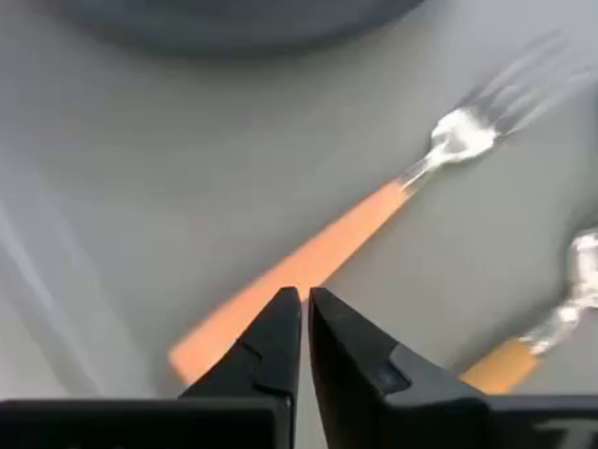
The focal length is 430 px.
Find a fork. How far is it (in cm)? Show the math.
Location: (517, 95)
Edges: (173, 365), (565, 56)
Apparent size = √((565 − 173)² + (365 − 56)²) = 499 px
True size ≈ 21.7 cm
Depth = focal length × true size / apparent size = 430 × 21.7 / 499 = 18.7 cm
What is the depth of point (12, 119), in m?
0.192
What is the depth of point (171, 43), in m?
0.195
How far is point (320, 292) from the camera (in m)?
0.101
